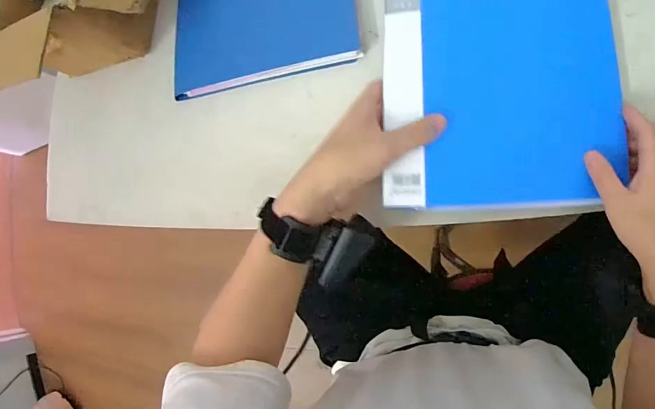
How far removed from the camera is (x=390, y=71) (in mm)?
382

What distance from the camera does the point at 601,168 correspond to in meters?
0.321

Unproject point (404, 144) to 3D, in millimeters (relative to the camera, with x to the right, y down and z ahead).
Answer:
(66, -52, 363)

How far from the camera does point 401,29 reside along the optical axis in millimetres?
378

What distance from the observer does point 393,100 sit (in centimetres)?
37.6

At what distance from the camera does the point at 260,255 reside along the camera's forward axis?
36.5cm

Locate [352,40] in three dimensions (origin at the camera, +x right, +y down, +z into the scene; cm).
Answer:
(2.2, -17.0, 42.7)

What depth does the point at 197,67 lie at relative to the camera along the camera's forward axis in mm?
475

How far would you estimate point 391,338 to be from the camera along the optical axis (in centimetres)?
55.7

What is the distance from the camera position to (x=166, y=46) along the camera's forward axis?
19.39 inches

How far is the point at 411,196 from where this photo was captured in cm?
36.3
